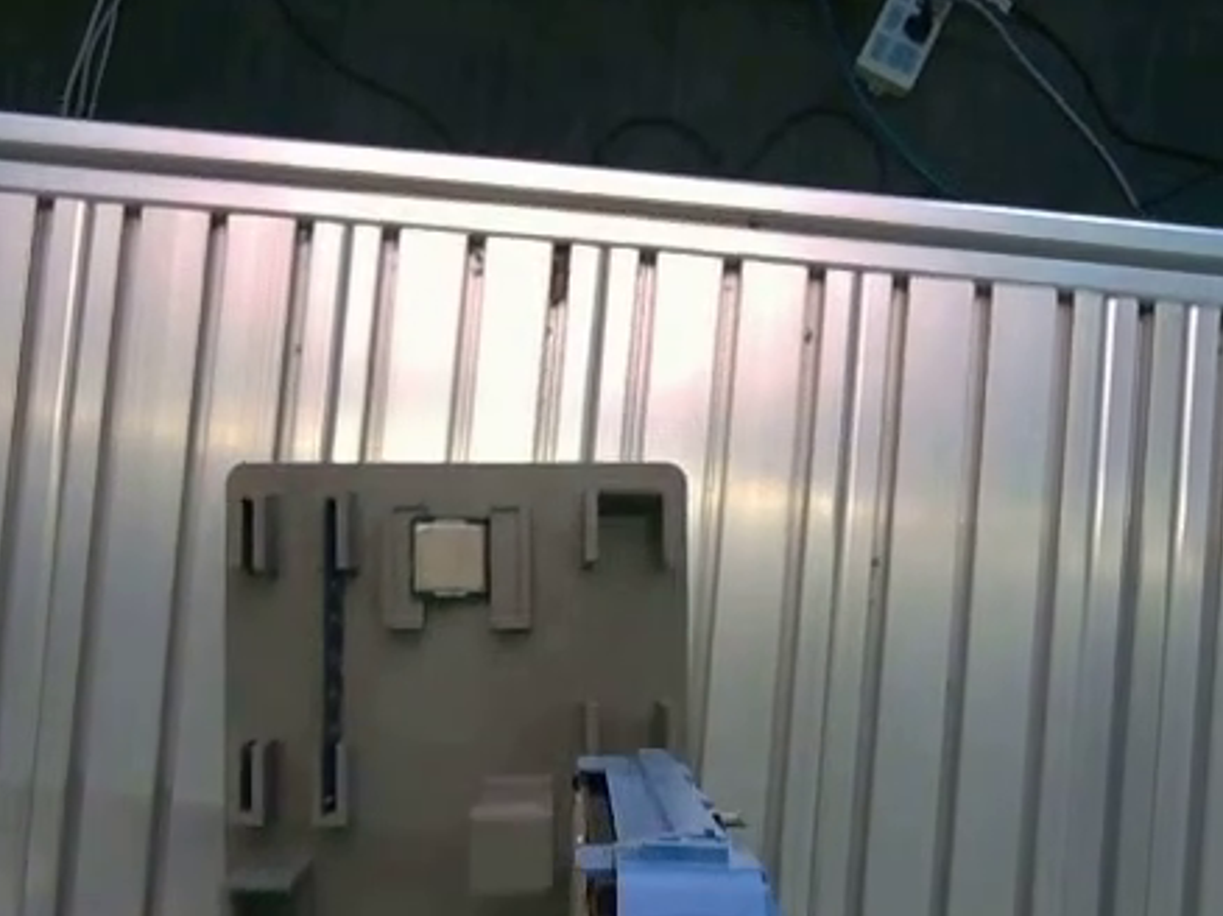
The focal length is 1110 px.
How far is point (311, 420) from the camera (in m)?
0.510
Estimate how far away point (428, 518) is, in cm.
49.2
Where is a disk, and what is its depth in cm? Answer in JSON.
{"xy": [674, 900], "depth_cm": 12.9}
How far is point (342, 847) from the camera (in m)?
0.497
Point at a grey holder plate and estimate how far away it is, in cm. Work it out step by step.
Pixel: (450, 705)
Endpoints: (227, 706), (685, 706)
Span in the image = 685 - 227 = 458 px
Actual span ≈ 20.5 cm
Depth = focal length * actual span / span in the image = 1110 * 20.5 / 458 = 49.7 cm
